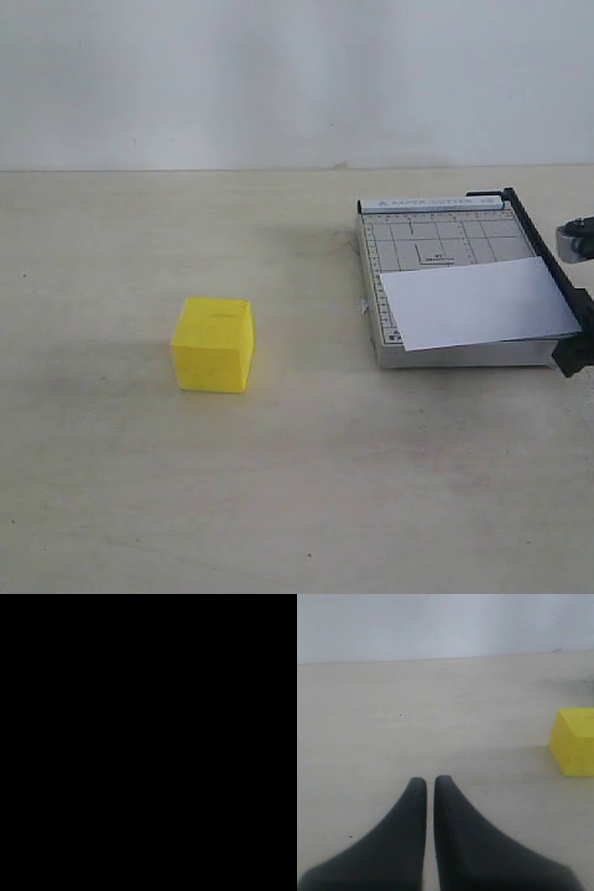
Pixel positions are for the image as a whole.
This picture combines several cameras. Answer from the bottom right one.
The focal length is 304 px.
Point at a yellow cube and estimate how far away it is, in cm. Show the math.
Location: (589, 743)
Opposite edges: (589, 707), (589, 776)
Apparent span = 776 − 707 = 69 px
Real span ≈ 8.5 cm
Depth = focal length × real span / apparent span = 304 × 8.5 / 69 = 37.4 cm
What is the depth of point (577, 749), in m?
0.350
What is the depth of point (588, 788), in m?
0.355
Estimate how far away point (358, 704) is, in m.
0.522
